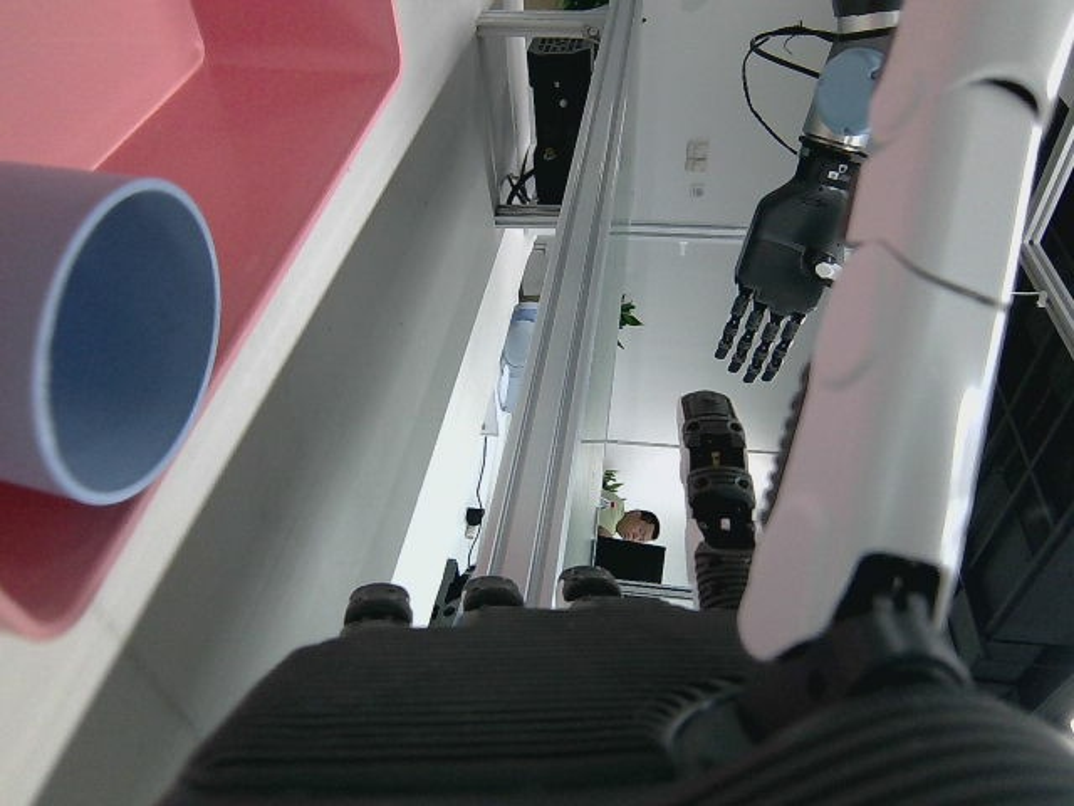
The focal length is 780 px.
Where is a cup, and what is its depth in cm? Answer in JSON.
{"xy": [109, 293], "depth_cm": 20.7}
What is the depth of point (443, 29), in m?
0.824
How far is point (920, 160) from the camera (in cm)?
7.7
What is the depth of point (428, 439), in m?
0.867
